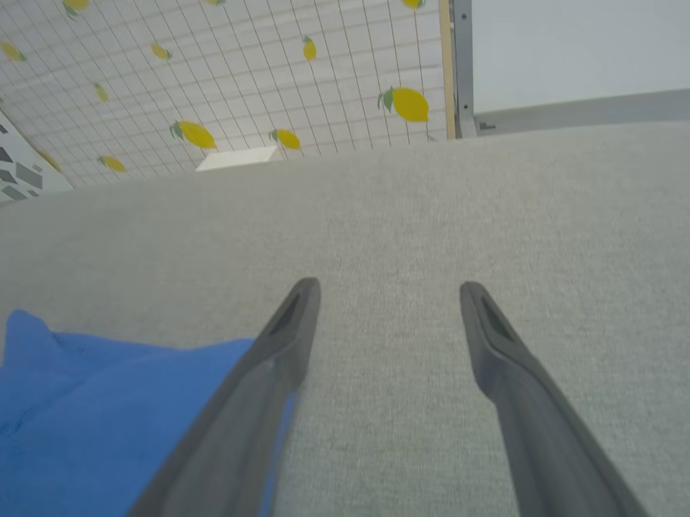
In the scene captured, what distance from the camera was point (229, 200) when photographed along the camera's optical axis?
394 mm

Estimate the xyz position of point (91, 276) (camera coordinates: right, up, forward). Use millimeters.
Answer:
(-238, -17, 352)

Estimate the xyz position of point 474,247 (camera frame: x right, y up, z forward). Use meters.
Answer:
(0.096, 0.008, 0.255)

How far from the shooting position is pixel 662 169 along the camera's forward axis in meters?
0.271

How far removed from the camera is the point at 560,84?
89.5 cm

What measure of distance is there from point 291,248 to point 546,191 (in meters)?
0.220

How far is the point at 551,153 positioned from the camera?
0.326m

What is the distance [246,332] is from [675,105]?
4.098 feet

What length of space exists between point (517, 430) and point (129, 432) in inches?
8.06

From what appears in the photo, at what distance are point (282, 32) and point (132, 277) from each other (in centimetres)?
68.3

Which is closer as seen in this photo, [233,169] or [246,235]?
[246,235]

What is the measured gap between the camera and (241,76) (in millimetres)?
873

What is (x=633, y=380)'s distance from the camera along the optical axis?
0.169 meters

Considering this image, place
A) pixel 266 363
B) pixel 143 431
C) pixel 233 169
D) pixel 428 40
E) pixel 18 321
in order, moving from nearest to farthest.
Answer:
pixel 266 363 < pixel 143 431 < pixel 18 321 < pixel 233 169 < pixel 428 40

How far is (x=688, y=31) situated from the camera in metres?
0.747

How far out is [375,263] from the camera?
0.884 ft

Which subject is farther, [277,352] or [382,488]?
[382,488]

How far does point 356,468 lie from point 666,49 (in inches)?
46.54

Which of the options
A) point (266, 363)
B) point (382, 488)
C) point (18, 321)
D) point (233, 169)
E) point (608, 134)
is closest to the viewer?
point (266, 363)

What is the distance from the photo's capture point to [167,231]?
37.7 cm

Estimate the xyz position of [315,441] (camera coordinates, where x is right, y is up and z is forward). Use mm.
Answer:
(-15, -99, 193)

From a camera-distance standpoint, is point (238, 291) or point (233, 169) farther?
point (233, 169)

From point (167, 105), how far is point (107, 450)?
98.6 centimetres
